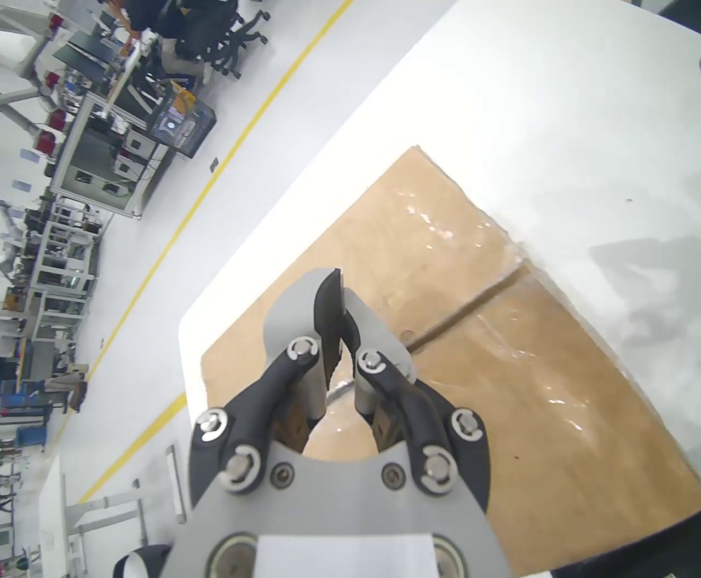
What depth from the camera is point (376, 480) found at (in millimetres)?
61

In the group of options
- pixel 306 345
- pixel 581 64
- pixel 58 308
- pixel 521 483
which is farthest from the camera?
pixel 58 308

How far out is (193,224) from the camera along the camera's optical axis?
2.169 metres

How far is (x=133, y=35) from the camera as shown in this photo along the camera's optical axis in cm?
218.3

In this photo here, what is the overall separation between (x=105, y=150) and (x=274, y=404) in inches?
153.57

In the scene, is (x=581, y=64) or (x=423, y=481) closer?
(x=423, y=481)

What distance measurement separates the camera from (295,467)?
6.4 centimetres

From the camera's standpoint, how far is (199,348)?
2.055ft

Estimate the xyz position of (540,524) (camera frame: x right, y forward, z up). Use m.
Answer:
(0.091, 0.108, -0.106)

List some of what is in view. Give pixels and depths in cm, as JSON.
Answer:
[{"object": "table", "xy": [547, 109], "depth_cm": 28.3}]

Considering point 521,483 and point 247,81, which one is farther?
point 247,81

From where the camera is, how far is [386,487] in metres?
0.060

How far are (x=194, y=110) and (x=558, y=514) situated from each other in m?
3.025

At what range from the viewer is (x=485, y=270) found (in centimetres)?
14.7

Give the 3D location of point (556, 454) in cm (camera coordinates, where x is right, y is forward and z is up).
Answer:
(10.0, 11.4, -7.6)

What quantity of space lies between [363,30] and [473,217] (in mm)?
1940

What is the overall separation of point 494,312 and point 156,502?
259.7cm

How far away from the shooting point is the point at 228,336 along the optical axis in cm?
28.4
